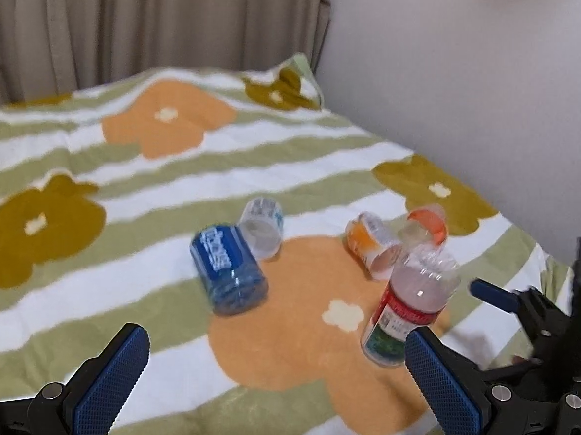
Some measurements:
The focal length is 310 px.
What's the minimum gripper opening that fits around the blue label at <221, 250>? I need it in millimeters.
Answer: 63 millimeters
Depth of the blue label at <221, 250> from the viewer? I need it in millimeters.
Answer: 346 millimeters
